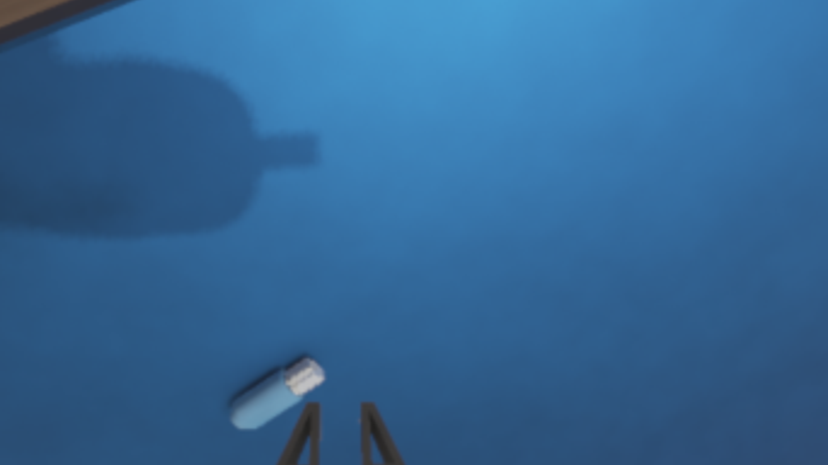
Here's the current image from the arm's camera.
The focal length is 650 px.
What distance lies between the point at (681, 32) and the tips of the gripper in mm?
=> 197
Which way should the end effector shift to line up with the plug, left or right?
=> left
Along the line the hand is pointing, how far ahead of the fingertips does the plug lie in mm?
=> 117
